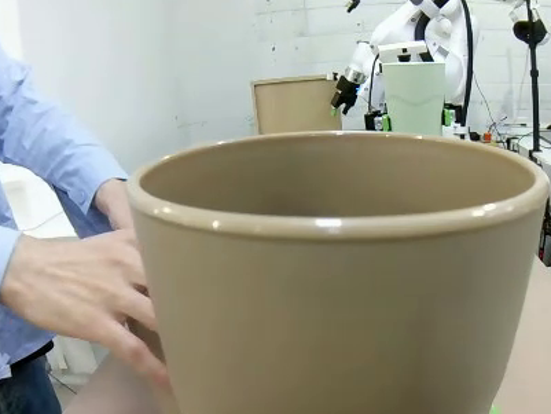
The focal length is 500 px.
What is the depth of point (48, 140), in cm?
54.8
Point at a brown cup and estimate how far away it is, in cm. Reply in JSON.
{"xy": [337, 274], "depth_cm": 5.9}
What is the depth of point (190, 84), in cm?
337.7
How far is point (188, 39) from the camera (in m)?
3.255
